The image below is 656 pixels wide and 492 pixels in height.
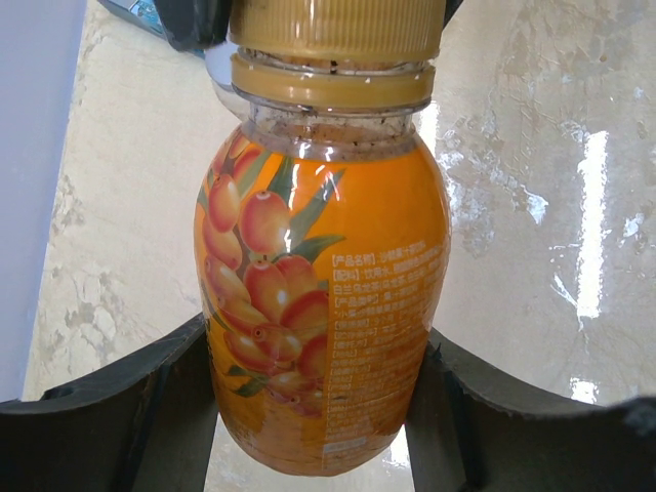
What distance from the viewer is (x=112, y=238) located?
1.544 ft

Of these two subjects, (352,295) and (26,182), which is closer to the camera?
(352,295)

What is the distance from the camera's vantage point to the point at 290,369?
84 millimetres

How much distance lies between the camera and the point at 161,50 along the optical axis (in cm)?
48.0

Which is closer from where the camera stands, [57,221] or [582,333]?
[582,333]

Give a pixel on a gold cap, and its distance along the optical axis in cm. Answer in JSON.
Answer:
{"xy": [334, 28], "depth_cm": 6.0}

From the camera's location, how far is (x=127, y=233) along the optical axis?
1.522 ft

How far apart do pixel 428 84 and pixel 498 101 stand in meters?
0.32

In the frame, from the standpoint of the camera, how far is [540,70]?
0.34m

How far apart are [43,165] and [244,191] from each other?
1.847ft

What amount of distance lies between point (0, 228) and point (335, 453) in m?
0.54

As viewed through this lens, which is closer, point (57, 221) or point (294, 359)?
point (294, 359)

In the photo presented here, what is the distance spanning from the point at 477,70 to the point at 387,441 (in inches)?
13.68

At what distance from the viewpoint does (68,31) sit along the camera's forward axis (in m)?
0.52

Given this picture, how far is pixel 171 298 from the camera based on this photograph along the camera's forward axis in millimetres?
433

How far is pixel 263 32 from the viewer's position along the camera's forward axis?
2.52 inches

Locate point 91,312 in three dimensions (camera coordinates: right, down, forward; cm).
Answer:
(-28.7, 7.4, 46.7)

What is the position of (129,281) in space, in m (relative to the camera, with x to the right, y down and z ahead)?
(-0.235, 0.037, 0.455)
